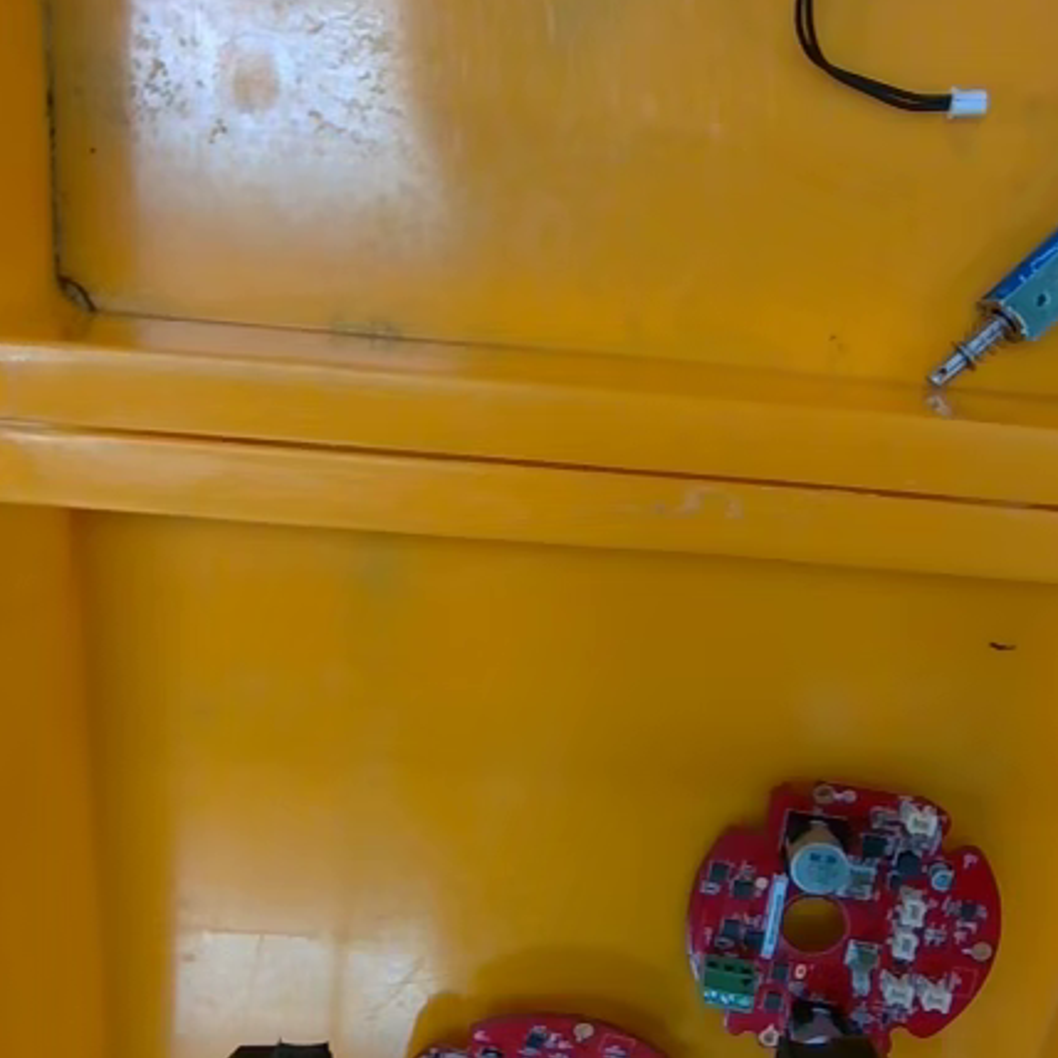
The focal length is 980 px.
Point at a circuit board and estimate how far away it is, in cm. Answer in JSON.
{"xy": [876, 915], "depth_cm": 28.7}
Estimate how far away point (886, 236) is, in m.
0.243
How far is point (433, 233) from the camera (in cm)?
23.7
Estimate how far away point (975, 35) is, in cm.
23.0
